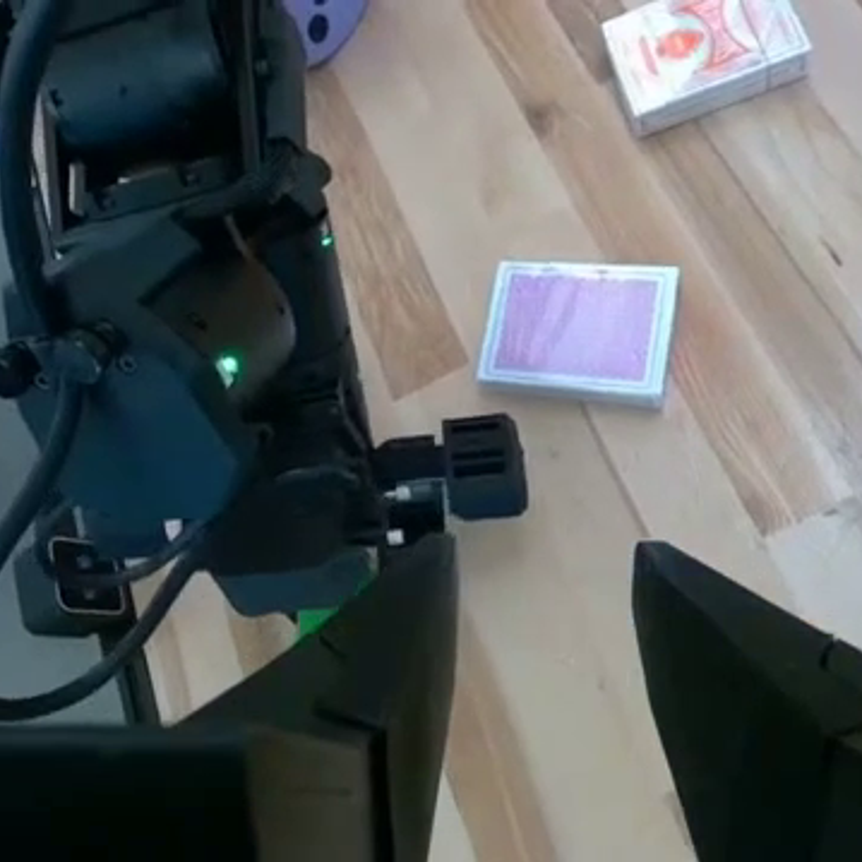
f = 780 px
grip width for the pink-backed card pack: 0.090 m
depth to the pink-backed card pack: 0.384 m
